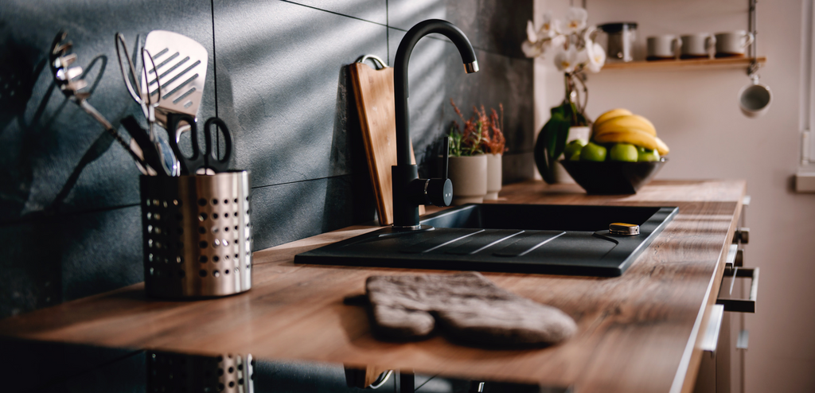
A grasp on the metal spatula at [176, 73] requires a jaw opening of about 0.3 feet.
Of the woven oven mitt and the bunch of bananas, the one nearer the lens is the woven oven mitt.
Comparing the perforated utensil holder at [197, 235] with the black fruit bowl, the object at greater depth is the black fruit bowl.
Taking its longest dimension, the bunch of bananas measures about 0.7 feet.
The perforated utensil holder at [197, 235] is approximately 0.5 feet in width.
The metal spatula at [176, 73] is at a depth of 4.7 feet.
